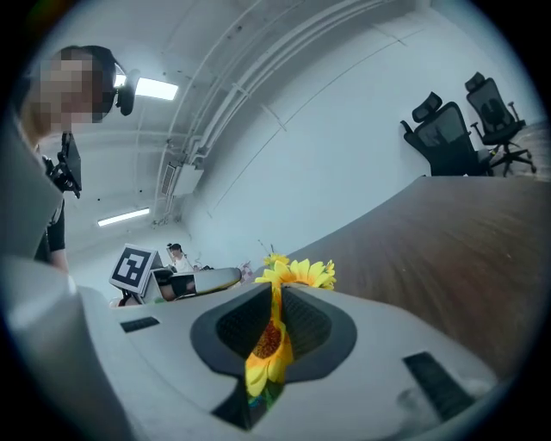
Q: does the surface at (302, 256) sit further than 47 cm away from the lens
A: yes
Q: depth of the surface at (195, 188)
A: roughly 297 cm
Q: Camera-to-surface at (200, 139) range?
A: roughly 183 cm
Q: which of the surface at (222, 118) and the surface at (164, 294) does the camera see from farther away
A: the surface at (222, 118)
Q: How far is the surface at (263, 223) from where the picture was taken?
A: roughly 223 cm
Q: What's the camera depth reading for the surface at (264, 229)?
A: roughly 225 cm
